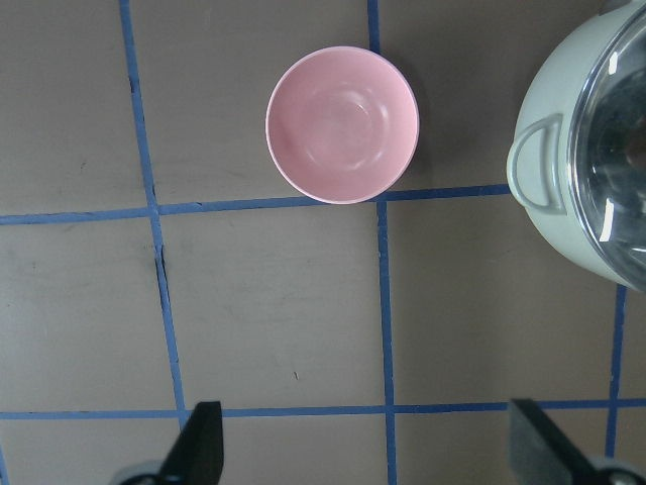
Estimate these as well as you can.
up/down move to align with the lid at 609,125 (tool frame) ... up by 133 mm
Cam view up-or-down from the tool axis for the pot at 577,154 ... up
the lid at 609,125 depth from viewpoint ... 398 mm
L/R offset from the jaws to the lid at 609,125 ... right by 230 mm
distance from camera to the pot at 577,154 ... 329 mm
